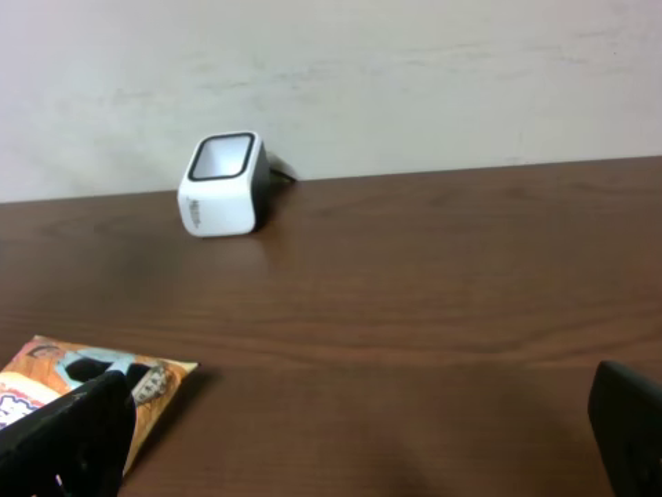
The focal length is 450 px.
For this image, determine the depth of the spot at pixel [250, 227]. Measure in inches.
19.9 inches
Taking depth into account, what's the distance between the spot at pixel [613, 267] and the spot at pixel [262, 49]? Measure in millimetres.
442 millimetres
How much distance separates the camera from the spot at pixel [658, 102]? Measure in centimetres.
49.4 centimetres
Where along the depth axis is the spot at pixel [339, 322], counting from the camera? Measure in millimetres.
358 millimetres
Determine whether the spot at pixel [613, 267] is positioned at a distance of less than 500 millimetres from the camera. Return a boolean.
true
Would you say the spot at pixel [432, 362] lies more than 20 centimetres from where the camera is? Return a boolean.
true
